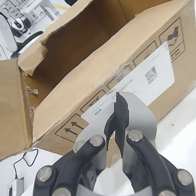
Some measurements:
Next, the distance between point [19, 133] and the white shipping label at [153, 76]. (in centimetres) About 17.3cm, straight-line.
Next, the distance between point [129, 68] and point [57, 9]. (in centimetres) About 414.9cm, straight-line.
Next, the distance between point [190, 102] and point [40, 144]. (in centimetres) About 23.9cm, straight-line.
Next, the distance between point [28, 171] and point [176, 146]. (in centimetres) About 138.5cm, straight-line.
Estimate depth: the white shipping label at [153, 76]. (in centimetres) Estimated at 17.3cm.
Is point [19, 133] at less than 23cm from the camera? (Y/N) Y
